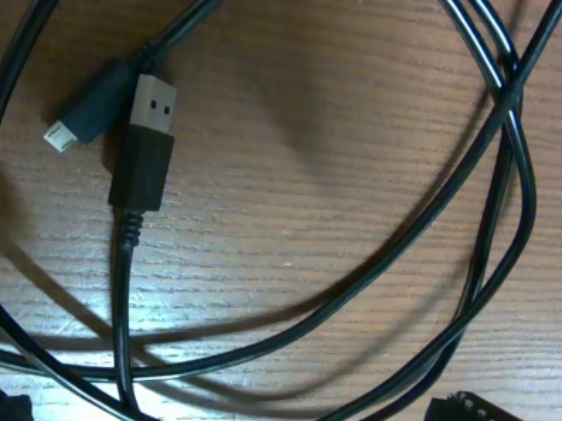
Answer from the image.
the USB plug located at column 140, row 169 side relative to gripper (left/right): left
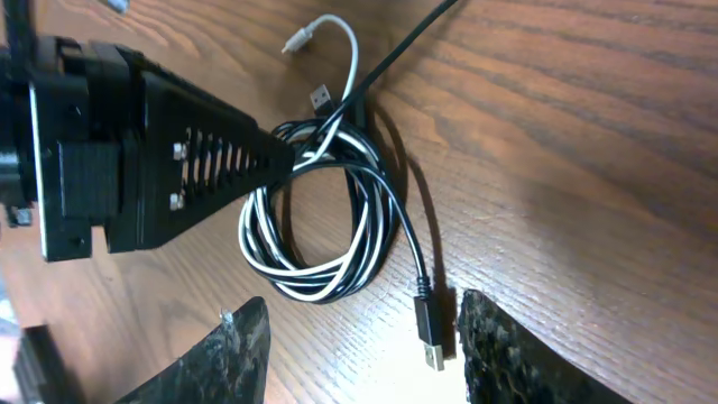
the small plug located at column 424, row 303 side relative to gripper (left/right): right
